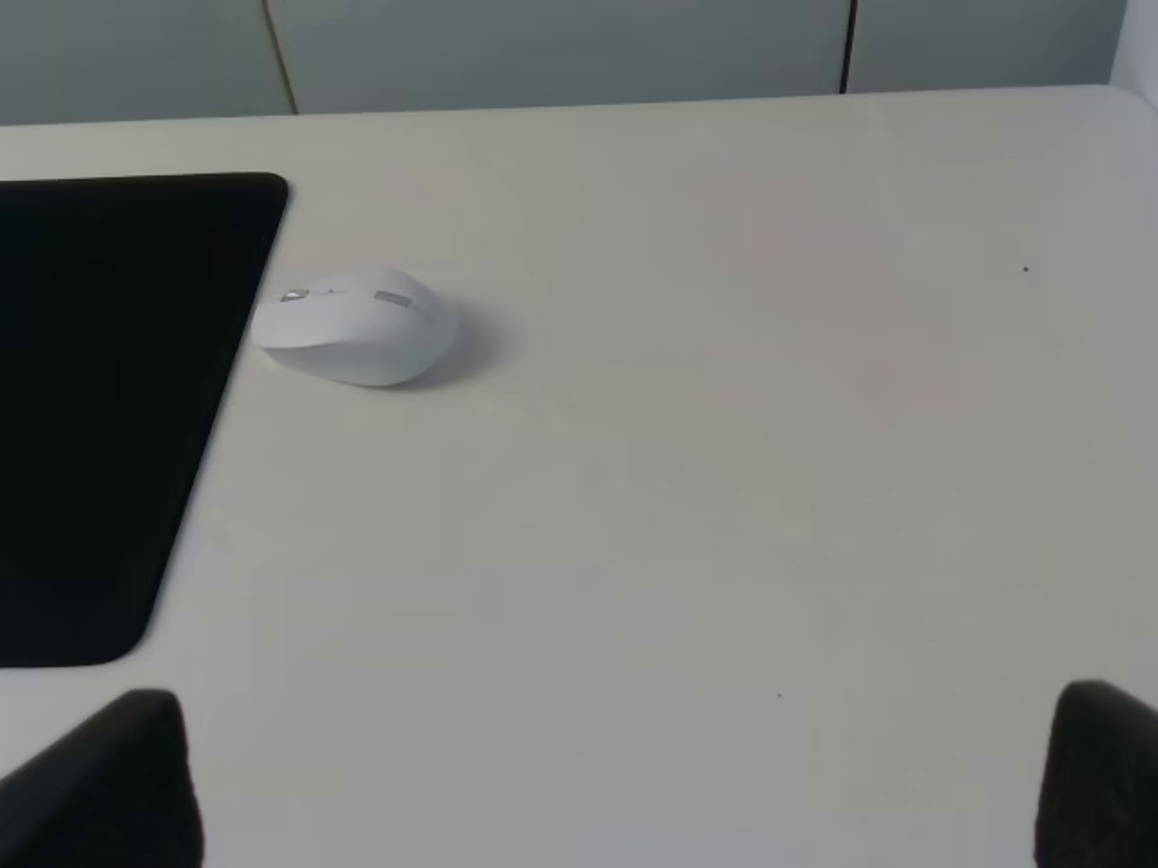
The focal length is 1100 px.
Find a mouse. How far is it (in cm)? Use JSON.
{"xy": [375, 326], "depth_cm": 50.1}
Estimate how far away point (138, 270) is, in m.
0.58
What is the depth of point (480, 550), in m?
0.45
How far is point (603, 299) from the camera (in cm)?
54.7
